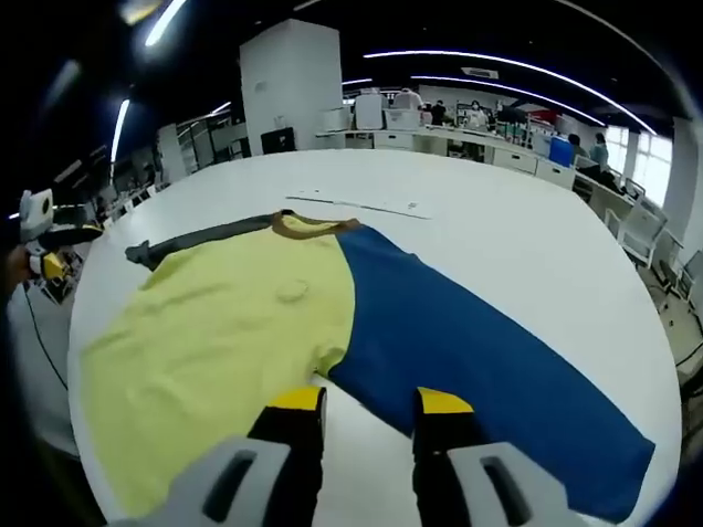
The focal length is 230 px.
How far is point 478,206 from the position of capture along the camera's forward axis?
0.37 meters

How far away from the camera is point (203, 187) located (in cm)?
77.6

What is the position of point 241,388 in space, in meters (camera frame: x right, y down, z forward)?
(-0.080, 0.087, 0.136)

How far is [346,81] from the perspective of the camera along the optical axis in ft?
15.47

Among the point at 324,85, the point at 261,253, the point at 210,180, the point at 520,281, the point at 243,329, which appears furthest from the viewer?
the point at 324,85

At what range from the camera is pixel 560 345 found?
132 millimetres

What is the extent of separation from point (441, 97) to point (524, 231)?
255.97 inches

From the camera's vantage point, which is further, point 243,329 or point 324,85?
point 324,85

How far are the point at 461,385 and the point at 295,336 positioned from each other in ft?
0.41

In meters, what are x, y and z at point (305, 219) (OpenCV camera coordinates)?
(-0.070, -0.068, 0.347)

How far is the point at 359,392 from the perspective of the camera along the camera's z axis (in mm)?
128

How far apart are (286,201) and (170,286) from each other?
27.3 cm

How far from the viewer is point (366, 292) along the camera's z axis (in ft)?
0.67

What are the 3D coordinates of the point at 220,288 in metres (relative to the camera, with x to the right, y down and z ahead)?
(-0.145, 0.026, 0.228)

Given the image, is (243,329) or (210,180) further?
(210,180)

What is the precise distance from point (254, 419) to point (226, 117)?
6.31 m

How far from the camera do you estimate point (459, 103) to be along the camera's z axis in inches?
178.11

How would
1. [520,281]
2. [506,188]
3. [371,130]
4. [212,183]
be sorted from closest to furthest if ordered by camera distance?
[520,281] < [506,188] < [212,183] < [371,130]

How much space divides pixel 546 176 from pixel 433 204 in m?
1.93

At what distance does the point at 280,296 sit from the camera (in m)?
0.21

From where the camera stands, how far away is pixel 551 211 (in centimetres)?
36.5

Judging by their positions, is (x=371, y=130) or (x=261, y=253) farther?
(x=371, y=130)

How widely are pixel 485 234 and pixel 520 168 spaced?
1.91 m
